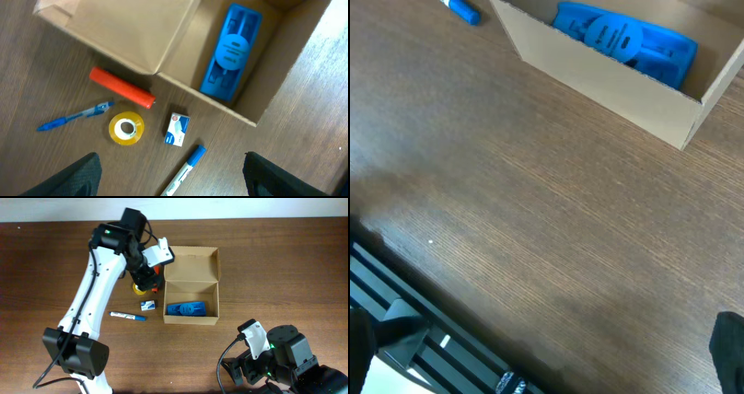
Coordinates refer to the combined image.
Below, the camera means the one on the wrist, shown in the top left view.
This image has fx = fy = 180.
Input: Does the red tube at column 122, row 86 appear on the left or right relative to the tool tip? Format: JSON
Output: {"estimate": "left"}
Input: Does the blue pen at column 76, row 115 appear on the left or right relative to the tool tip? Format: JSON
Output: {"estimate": "left"}
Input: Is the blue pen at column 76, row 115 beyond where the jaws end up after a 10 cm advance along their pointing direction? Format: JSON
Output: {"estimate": true}
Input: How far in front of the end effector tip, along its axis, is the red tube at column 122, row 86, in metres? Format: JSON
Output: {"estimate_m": 0.174}
